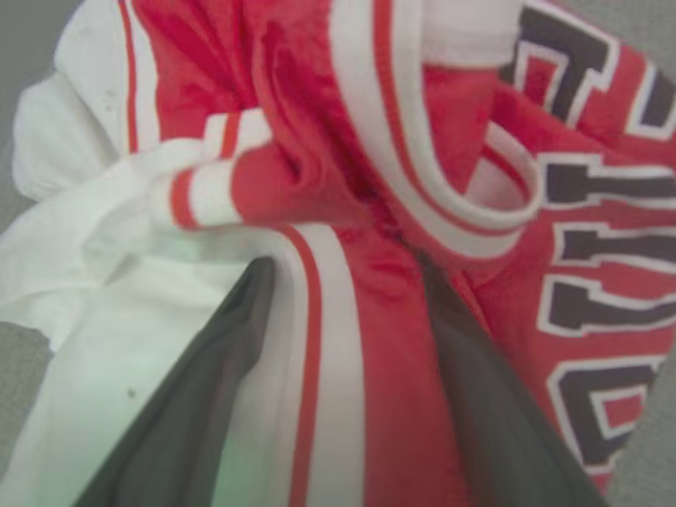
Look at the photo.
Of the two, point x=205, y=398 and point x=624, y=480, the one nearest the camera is point x=205, y=398.
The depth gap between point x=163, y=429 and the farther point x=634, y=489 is 5.1cm.
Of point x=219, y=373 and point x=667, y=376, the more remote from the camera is point x=667, y=376.
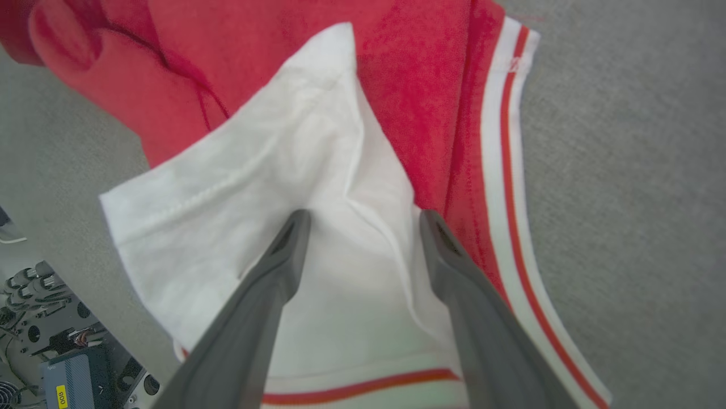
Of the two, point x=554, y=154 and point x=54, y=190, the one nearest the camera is point x=554, y=154.
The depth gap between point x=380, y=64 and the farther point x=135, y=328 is 3.0cm.
